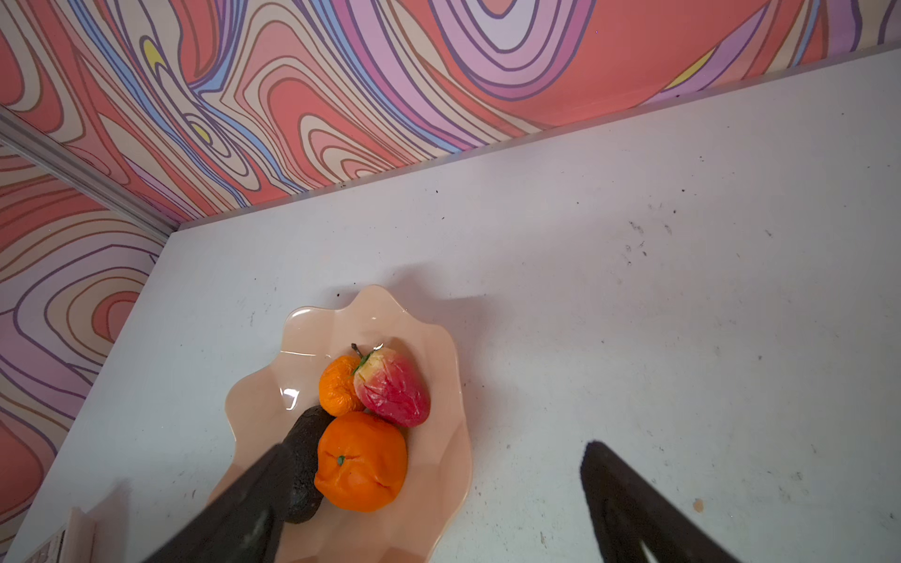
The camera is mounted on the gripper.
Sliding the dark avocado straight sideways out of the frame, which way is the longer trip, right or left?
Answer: Right.
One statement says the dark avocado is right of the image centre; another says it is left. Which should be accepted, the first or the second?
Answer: The second.
